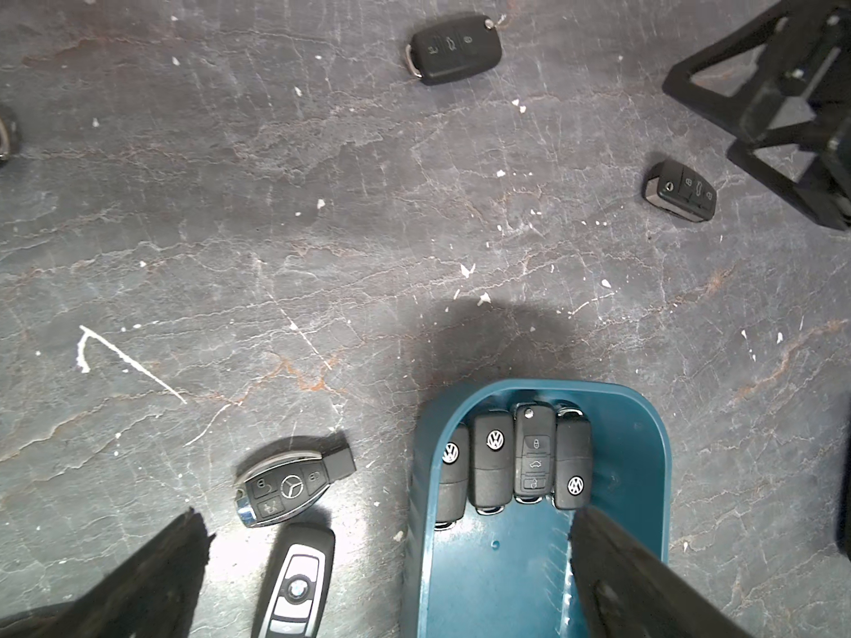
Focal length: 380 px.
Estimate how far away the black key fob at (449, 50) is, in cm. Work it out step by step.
Actual size ~ 6.8 cm
Edges: (407, 65), (498, 35)
Size in pixels = sqrt((498 - 407)**2 + (65 - 35)**2) = 96 px
Distance from the camera = focal length * actual size / size in pixels = 380 * 6.8 / 96 = 26.9 cm
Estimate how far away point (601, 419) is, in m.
0.276
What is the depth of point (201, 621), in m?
0.231
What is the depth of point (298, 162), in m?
0.247
